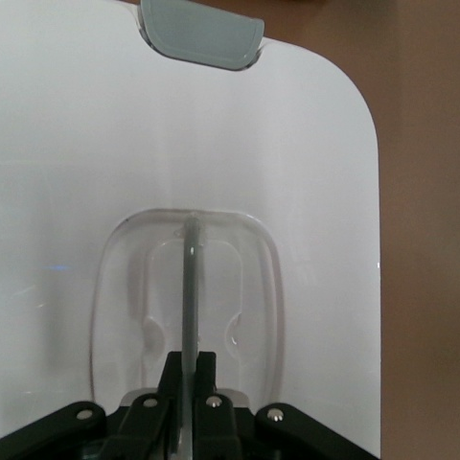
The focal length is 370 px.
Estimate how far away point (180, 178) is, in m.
0.221
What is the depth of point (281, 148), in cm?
23.7
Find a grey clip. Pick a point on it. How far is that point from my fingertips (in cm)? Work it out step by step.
Where the fingertips would meet: at (190, 374), depth ~ 16.4 cm
Grey clip: at (188, 31), depth ~ 22.2 cm
Ahead = object depth - fingertip depth = 22.2 - 16.4 = 5.8 cm
Right of the fingertips ~ -0.5 cm
Down from the fingertips ~ -18.4 cm
Total distance = sqrt(ahead**2 + right**2 + down**2) = sqrt(5.8**2 + (-0.5)**2 + (-18.4)**2) = 19.3 cm
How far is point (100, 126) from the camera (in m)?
0.209
